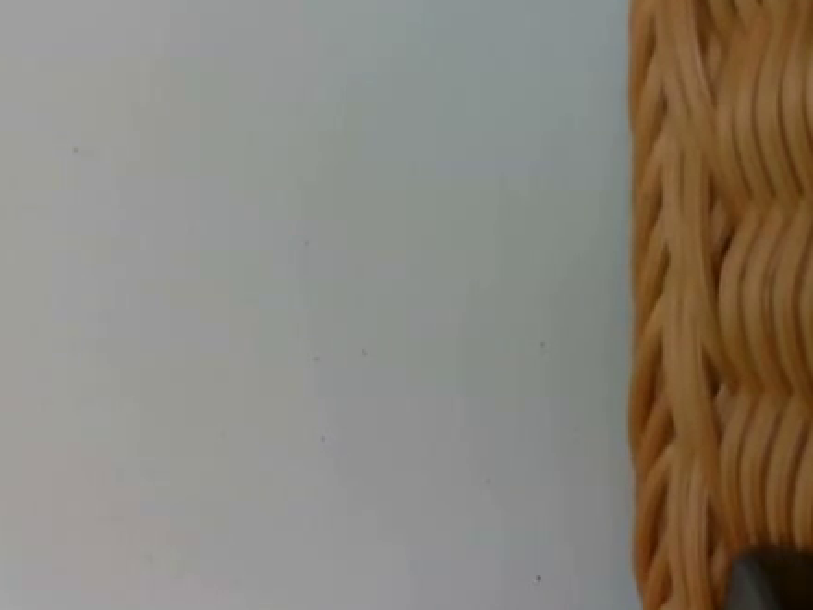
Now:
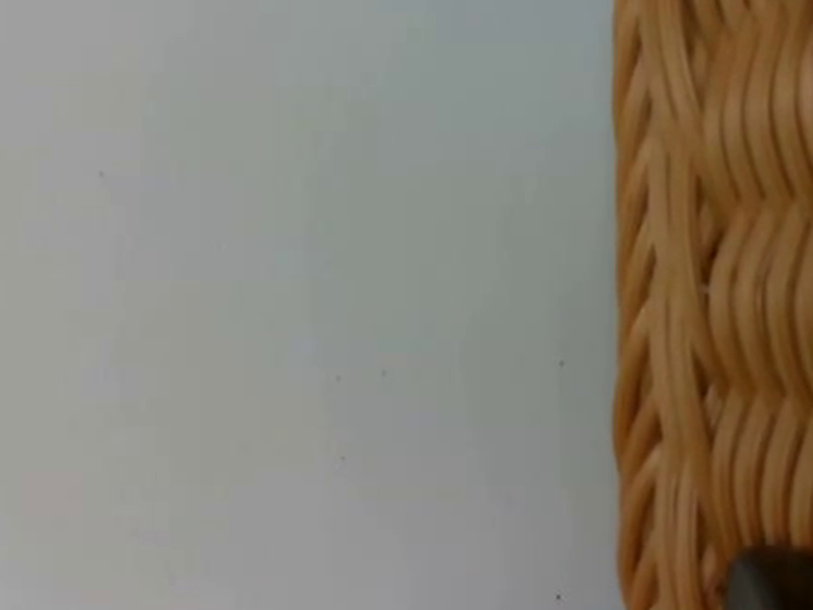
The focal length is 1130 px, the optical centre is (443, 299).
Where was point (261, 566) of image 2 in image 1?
[244, 545]
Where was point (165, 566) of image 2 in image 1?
[147, 545]
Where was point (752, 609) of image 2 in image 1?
on the gripper
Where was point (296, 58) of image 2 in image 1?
[279, 32]
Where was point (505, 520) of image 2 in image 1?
[490, 499]
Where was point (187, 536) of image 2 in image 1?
[169, 515]
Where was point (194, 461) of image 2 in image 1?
[176, 439]
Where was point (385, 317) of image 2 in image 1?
[369, 294]
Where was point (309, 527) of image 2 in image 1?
[293, 506]
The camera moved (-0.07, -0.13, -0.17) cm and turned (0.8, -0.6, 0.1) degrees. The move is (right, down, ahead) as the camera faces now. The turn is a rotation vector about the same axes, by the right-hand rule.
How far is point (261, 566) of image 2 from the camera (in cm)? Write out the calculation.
Match in image 1: (244, 545)
Lens distortion: small
With the camera's turn undone = (244, 545) rotated by (-0.8, 0.6, -0.1) degrees = (256, 561)
Shift in x = 256 − 261 = -5 px, too small to triangulate
Depth ≈ 20.0 cm
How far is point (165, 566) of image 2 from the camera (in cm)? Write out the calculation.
Match in image 1: (147, 545)
Lens distortion: small
With the camera's turn undone = (147, 545) rotated by (-0.8, 0.6, -0.1) degrees = (159, 561)
Shift in x = 159 − 165 = -6 px, too small to triangulate
Depth ≈ 19.3 cm
